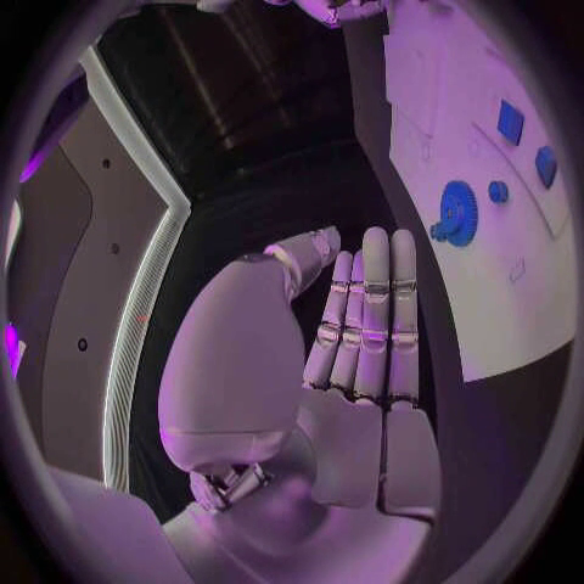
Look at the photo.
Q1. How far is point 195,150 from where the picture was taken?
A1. Roughly 99.8 cm

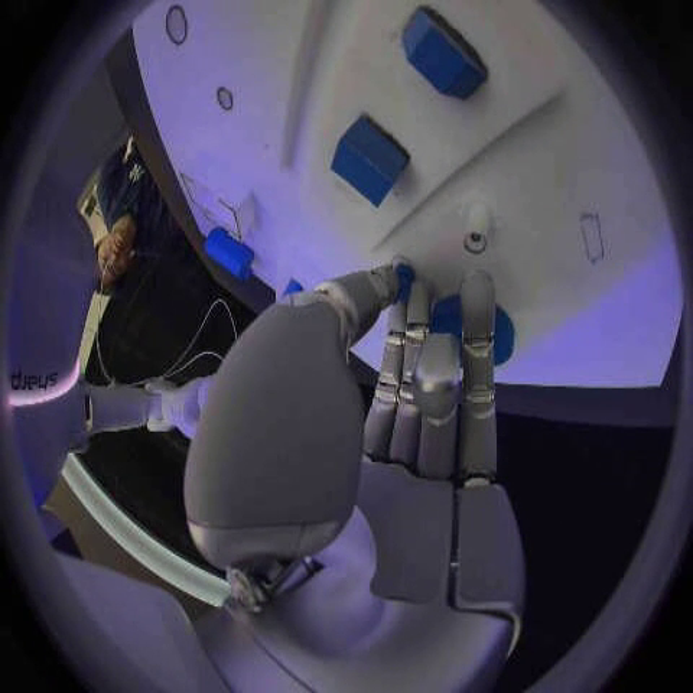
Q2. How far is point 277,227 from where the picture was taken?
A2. Roughly 14.8 cm

